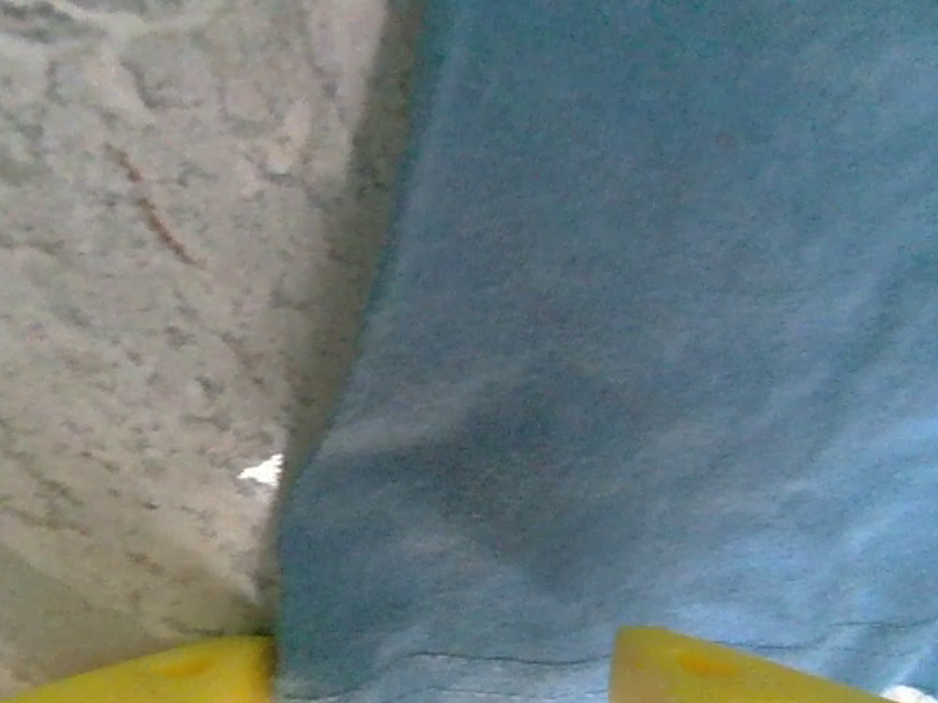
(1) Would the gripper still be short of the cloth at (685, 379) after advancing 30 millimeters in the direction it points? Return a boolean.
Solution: False
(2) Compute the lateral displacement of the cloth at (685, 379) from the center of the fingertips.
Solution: Right 0.029 meters.
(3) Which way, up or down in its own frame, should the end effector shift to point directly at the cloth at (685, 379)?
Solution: Up.
